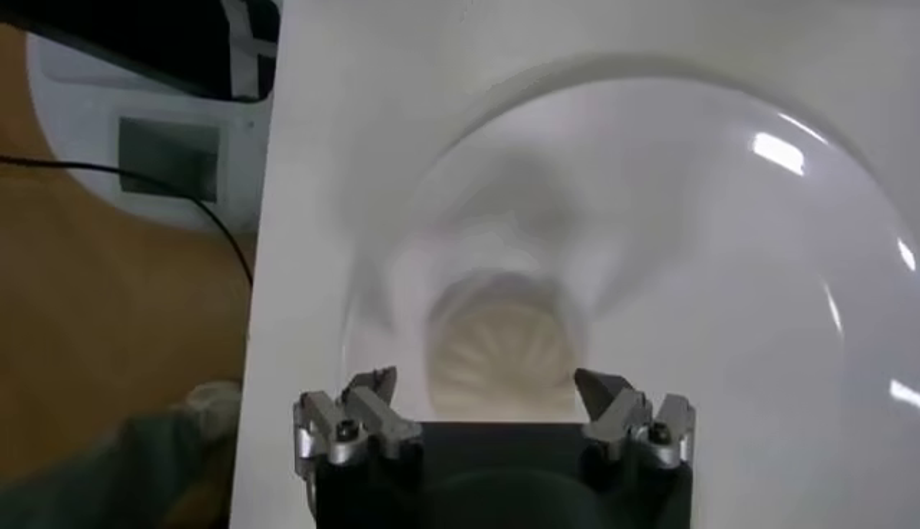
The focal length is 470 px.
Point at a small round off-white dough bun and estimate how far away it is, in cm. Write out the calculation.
Location: (499, 352)
Opposite edges: (429, 361), (575, 361)
Size in the image = 575 - 429 = 146 px
Real size ≈ 8.0 cm
Depth = focal length · real size / size in the image = 470 · 8.0 / 146 = 25.8 cm
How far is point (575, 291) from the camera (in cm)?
25.8
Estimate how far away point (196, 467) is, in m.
0.886
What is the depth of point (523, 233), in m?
0.253
